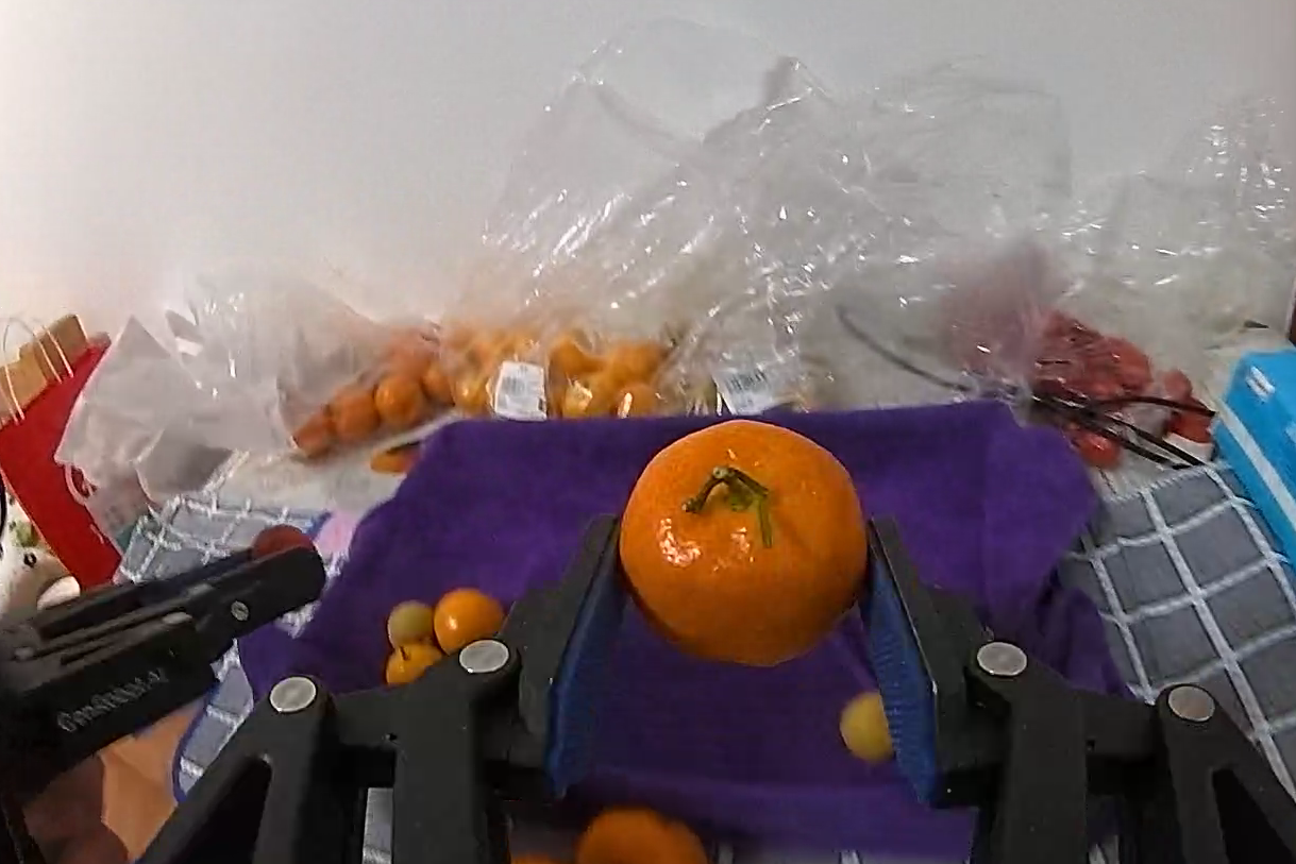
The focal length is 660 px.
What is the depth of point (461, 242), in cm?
48.4
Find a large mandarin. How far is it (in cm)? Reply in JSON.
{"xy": [744, 538], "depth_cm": 9.8}
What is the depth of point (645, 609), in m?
0.104
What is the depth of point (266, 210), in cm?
48.2
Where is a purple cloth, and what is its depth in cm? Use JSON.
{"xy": [943, 484], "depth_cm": 31.6}
